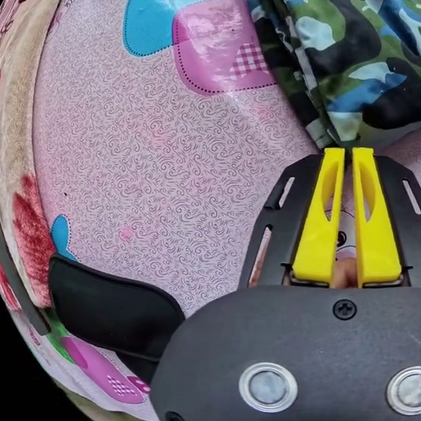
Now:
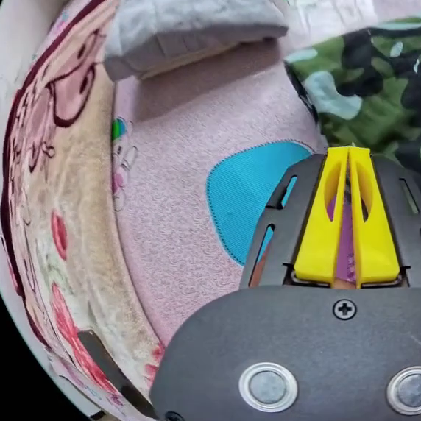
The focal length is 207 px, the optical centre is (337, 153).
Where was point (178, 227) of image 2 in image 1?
[92, 33]
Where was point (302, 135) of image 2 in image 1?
out of view
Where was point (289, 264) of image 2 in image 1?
on the gripper
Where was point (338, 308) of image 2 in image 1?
on the gripper
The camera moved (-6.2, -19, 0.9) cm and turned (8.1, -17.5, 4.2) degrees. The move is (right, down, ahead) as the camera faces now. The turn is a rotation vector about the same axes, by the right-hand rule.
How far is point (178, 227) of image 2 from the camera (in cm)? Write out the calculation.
In image 1: (92, 33)
Lens distortion: too large to triangulate
Estimated depth ≈ 19.8 cm
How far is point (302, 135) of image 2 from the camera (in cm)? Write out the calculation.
In image 1: out of view, so can't triangulate
Estimated depth ≈ 24.9 cm
